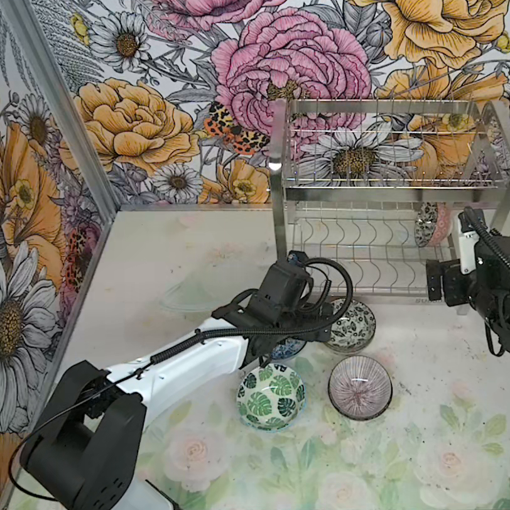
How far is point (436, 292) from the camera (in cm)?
76.2
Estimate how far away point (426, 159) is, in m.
1.134
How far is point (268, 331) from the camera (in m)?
0.648
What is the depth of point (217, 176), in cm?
119.5
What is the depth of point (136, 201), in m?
1.254
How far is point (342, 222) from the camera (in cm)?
115.0
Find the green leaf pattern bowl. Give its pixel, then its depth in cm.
(271, 396), 88.0 cm
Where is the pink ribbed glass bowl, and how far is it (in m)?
(360, 387), 0.898 m
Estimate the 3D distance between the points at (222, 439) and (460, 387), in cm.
45.8
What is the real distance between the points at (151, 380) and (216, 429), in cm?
42.5
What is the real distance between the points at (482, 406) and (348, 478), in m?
0.290
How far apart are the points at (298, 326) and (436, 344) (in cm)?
34.9
